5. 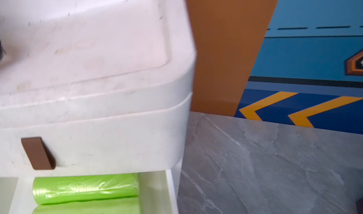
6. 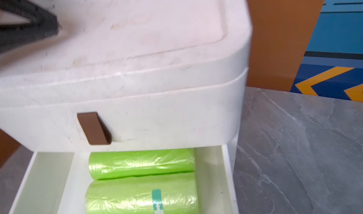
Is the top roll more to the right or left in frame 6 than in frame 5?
Right.

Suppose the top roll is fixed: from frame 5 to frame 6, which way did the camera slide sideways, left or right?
Left.

